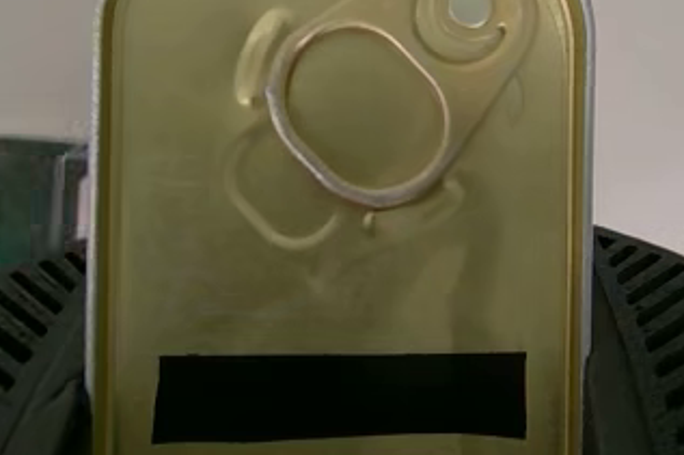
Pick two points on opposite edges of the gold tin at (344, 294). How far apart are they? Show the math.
Actual span ≈ 5.5 cm
Opposite edges: (91, 291), (587, 298)
Span in the image = sqrt((587 - 91)^2 + (298 - 291)^2) = 496 px
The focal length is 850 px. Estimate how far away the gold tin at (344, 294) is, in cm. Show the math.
Distance = focal length * actual span / span in the image = 850 * 5.5 / 496 = 9.4 cm
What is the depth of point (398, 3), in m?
0.094
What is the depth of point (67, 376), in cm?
8.9
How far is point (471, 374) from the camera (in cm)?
9.4
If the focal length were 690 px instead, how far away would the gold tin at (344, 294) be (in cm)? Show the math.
Distance = focal length * actual span / span in the image = 690 * 5.5 / 496 = 7.7 cm
